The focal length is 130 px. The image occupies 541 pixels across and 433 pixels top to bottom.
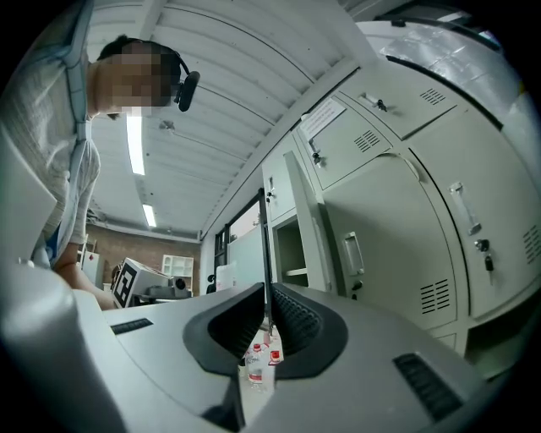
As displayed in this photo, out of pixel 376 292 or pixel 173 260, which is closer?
pixel 376 292

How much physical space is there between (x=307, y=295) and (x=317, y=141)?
0.56 metres

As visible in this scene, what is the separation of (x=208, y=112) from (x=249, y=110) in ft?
1.62

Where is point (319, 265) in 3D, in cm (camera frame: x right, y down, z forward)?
(6.5, 5.9, 15.2)

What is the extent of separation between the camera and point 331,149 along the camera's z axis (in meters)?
0.40

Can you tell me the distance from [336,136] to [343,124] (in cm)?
5.4

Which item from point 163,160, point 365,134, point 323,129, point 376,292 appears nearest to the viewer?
point 376,292

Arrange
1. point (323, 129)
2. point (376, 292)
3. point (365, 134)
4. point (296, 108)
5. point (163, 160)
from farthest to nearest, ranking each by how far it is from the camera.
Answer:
point (163, 160)
point (296, 108)
point (323, 129)
point (365, 134)
point (376, 292)

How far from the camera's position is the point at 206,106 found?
1105 mm

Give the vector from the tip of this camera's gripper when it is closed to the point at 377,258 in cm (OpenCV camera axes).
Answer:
(25.9, 3.6, 13.1)

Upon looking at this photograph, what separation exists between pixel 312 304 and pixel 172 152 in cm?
232.3

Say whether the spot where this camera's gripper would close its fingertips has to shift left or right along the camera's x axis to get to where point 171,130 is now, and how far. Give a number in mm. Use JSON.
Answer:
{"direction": "left", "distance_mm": 989}

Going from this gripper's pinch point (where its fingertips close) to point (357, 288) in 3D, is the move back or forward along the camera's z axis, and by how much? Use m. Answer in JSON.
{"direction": "forward", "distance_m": 0.145}

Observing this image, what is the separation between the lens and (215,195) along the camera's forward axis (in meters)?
2.57

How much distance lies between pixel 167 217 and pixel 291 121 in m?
3.66

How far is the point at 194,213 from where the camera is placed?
303.6 cm

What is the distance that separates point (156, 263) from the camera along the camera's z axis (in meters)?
3.13

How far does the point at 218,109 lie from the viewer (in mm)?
1164

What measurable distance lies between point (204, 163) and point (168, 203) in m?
1.56

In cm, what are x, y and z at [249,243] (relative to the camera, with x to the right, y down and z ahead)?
(-32.6, 40.3, 220.0)

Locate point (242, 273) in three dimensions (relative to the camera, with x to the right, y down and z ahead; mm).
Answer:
(-481, 980, 2223)

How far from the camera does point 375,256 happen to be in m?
0.24

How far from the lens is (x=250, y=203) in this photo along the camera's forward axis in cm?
243.8

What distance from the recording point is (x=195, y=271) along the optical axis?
12.129 ft

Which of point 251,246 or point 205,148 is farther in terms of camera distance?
point 251,246

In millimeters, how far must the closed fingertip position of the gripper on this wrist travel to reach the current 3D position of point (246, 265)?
2223

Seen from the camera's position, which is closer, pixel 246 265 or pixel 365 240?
pixel 365 240
